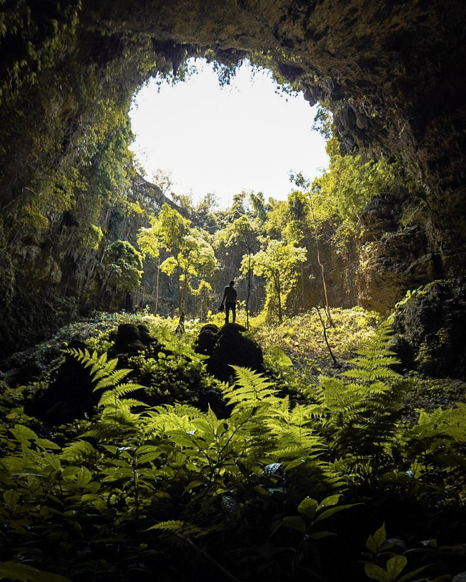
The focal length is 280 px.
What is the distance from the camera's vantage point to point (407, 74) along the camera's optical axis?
9.45 meters

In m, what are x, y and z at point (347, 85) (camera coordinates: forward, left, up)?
(11.07, -4.58, 8.22)

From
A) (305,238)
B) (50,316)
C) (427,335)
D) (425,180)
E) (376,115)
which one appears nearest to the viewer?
(427,335)

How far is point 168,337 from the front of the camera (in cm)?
615

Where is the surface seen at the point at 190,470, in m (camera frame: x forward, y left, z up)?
(1.56, 0.24, -1.01)

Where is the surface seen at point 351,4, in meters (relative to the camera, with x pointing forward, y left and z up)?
(8.41, -3.61, 8.72)

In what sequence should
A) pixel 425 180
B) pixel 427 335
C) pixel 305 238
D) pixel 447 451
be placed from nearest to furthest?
pixel 447 451, pixel 427 335, pixel 425 180, pixel 305 238

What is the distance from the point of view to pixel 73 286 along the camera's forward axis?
17.6m

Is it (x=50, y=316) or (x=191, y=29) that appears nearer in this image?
(x=191, y=29)

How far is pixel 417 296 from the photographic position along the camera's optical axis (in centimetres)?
866

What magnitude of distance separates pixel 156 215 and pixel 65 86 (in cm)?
2151

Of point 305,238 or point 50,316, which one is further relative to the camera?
point 305,238

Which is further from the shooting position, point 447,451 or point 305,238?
point 305,238

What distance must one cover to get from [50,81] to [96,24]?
2.32 meters

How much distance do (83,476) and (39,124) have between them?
1133 centimetres

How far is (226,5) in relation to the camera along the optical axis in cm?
898

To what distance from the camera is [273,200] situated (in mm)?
36656

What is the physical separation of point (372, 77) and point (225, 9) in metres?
5.68

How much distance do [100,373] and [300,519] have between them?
1.63 meters

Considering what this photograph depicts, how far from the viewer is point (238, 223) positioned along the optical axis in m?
26.1

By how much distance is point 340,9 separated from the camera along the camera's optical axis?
859 centimetres

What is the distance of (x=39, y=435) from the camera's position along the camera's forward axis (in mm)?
3658

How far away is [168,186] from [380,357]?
1500 inches
